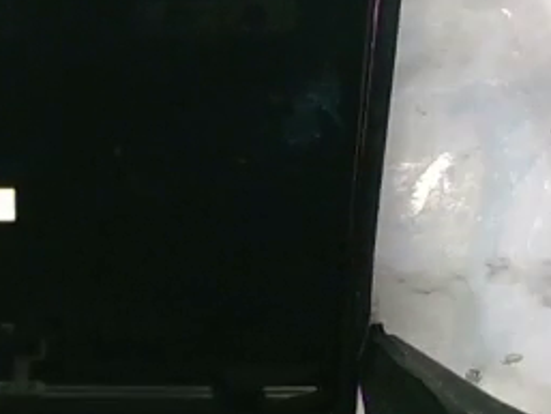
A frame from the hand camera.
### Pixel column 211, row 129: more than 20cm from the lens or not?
No.

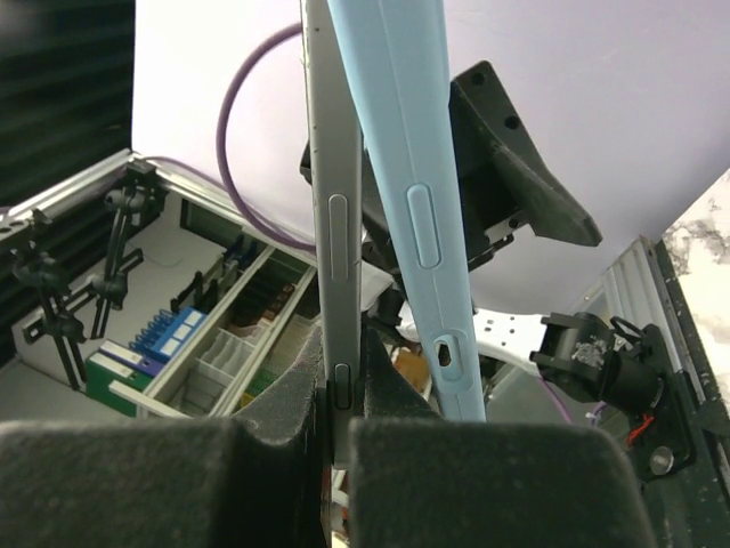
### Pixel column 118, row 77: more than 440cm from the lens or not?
No.

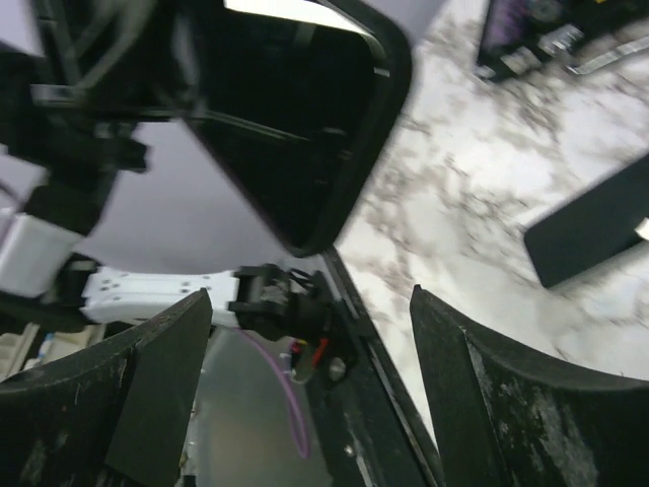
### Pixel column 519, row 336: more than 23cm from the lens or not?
Yes.

